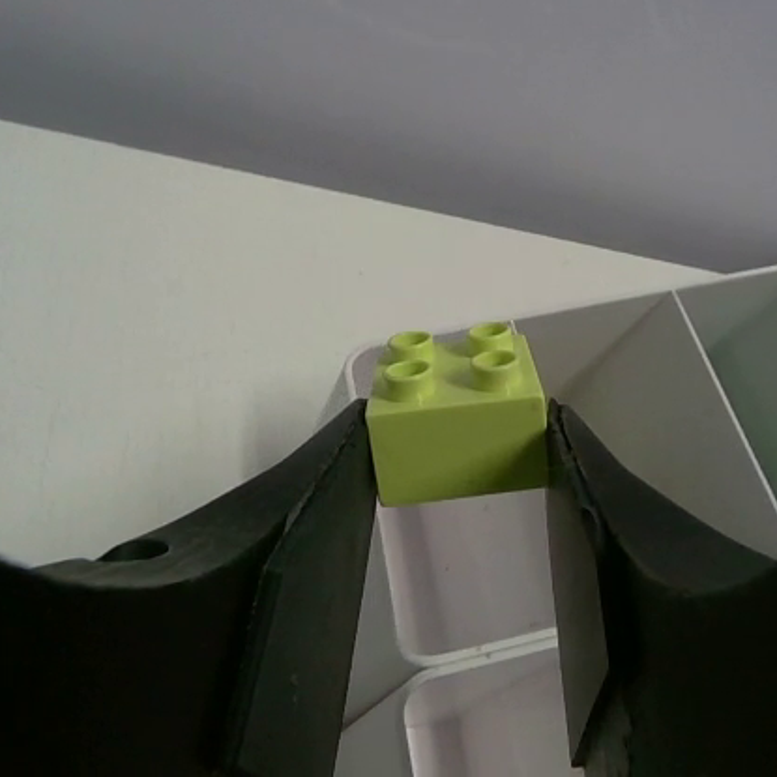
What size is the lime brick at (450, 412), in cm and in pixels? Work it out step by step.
Real size ≈ 3.1 cm
Opposite edges: (367, 422), (546, 401)
Apparent size = sqrt((546 - 367)^2 + (422 - 401)^2) = 180 px
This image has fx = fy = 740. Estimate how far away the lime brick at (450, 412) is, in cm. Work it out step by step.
Depth = focal length * real size / apparent size = 740 * 3.1 / 180 = 12.7 cm
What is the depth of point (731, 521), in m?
0.21
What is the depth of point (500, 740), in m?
0.23
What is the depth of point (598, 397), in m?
0.26
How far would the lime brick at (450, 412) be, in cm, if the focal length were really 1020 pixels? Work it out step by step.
Depth = focal length * real size / apparent size = 1020 * 3.1 / 180 = 17.6 cm
